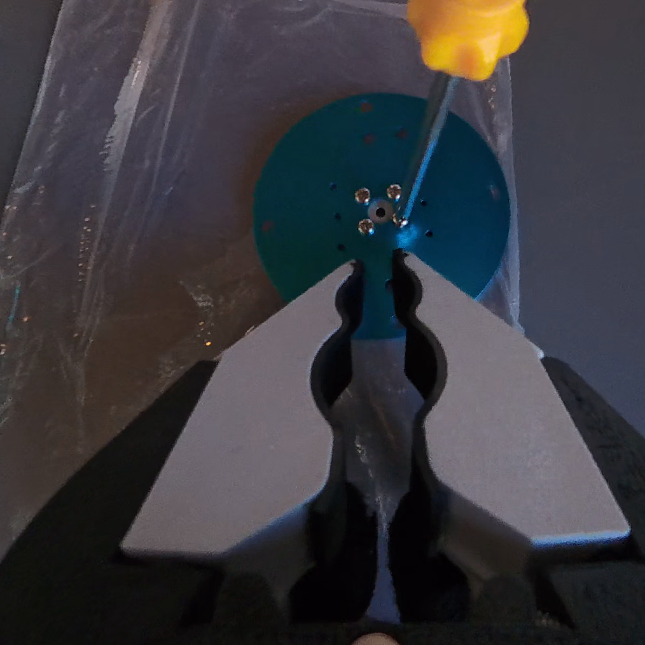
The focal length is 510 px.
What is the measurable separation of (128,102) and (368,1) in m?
0.095

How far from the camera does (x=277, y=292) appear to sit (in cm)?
16.4

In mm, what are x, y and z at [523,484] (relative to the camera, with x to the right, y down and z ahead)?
(29, 23, 70)

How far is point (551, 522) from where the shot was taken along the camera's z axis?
0.065 meters

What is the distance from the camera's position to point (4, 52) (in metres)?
0.212

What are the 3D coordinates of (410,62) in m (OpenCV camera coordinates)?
(0.032, -0.093, 0.176)

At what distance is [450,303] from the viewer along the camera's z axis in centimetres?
10.9

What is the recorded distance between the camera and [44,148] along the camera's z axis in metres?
0.196

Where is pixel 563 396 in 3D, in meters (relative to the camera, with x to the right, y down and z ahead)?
(0.042, 0.012, 0.083)

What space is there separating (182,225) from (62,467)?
82mm

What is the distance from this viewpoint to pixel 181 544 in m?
0.068

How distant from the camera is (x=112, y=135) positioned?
0.630 ft

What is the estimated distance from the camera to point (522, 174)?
0.157 meters

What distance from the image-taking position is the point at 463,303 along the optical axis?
109mm
